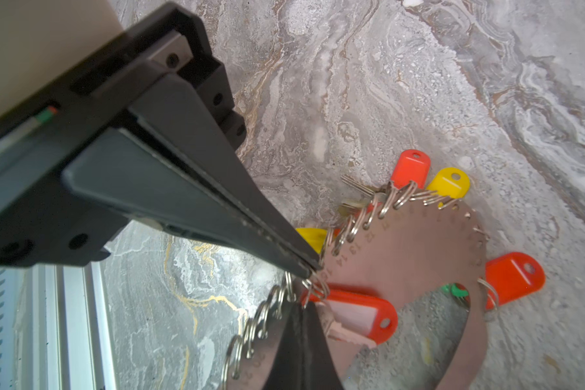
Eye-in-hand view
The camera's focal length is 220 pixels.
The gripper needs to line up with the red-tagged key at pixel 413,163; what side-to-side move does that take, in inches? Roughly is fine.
right 3
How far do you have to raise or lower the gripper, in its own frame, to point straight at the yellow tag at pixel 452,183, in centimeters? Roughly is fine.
up 2
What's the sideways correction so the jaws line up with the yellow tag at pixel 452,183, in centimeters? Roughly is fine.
right 11
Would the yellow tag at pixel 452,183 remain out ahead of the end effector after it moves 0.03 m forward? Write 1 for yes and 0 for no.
1
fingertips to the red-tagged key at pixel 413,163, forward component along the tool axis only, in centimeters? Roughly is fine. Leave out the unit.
9
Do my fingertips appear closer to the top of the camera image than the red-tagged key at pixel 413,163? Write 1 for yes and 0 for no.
0
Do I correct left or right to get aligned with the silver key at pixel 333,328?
right
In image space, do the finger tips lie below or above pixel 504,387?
above
